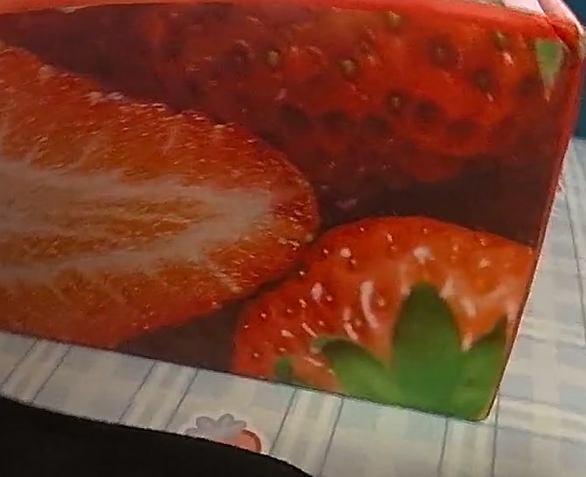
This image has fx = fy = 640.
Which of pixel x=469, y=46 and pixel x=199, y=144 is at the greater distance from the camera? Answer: Pixel x=199, y=144 is further.
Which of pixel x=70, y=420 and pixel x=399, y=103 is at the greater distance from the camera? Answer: Pixel x=70, y=420 is further.
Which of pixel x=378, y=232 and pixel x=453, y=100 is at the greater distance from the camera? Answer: Pixel x=378, y=232 is further.
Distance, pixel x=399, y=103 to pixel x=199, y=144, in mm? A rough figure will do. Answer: Looks like 54 mm.
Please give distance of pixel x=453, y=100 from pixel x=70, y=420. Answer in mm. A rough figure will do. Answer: About 148 mm, straight-line.
